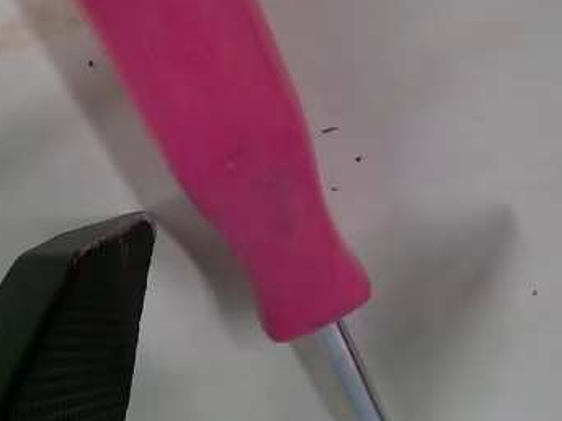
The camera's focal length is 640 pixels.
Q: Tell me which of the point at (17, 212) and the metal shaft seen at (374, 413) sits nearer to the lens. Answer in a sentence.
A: That's the point at (17, 212).
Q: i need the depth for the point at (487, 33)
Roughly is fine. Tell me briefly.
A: About 4 inches.
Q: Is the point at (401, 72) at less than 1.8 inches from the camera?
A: no
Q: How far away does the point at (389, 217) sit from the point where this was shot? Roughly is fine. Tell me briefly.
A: About 4 inches from the camera.
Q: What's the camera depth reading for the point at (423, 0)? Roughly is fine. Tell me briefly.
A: 4 inches, roughly.
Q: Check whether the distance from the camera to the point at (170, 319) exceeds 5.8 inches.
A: no
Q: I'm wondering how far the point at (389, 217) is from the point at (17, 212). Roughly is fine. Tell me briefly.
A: Approximately 2 inches.
